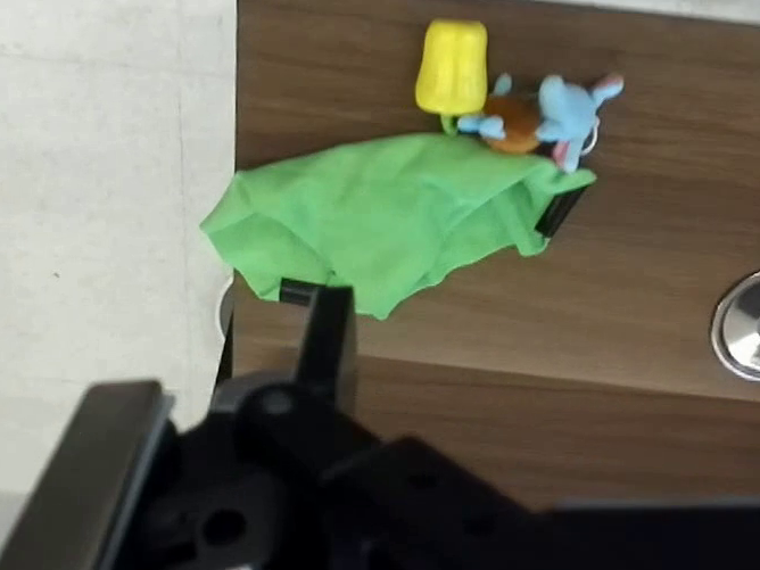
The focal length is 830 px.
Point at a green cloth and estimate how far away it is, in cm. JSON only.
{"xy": [365, 215], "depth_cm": 55.9}
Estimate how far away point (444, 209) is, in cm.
54.4
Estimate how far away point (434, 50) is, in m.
0.509
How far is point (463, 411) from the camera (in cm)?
66.1
